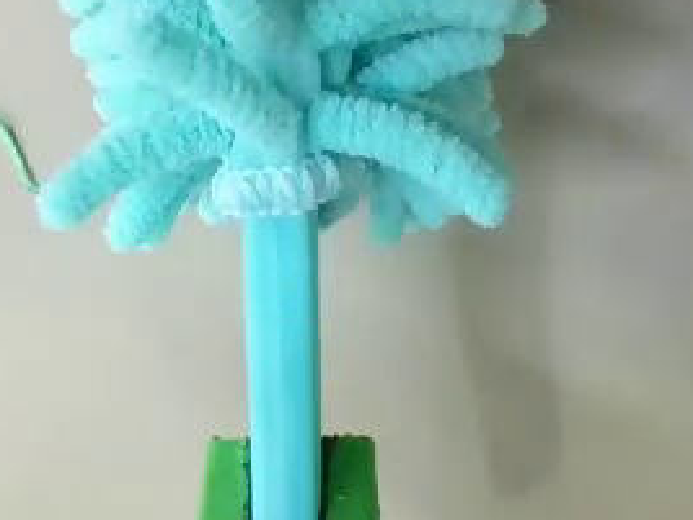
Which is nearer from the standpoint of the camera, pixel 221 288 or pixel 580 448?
pixel 580 448

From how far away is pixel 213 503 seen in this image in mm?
125

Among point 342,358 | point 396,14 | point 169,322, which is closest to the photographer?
point 396,14

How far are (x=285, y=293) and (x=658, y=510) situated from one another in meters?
0.119

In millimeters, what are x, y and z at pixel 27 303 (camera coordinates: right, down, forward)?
(-98, 14, 277)

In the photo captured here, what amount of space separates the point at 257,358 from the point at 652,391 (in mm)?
106

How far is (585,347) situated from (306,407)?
96 millimetres

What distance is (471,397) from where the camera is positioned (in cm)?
21.1

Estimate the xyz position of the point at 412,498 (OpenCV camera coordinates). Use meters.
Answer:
(0.016, 0.058, 0.223)

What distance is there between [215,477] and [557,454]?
99 millimetres

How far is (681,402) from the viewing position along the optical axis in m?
0.188

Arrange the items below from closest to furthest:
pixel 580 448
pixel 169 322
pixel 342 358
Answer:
pixel 580 448, pixel 342 358, pixel 169 322

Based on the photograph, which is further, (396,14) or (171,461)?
(171,461)

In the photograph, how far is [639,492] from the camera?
195mm

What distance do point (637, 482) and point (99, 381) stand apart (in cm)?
15.5

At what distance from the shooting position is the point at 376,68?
111mm

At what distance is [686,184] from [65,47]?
172 millimetres

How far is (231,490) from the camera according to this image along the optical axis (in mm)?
128

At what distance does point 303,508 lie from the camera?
0.121 m

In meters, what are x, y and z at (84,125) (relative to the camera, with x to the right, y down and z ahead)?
(-0.074, -0.038, 0.256)

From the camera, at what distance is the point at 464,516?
217mm

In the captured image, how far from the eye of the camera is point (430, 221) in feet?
0.397
